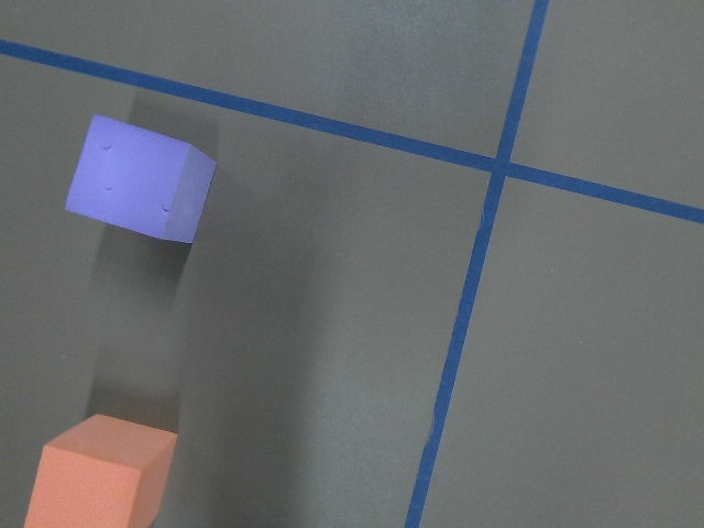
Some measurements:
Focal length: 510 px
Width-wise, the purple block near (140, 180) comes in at 80 mm.
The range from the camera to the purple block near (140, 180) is 304 mm.
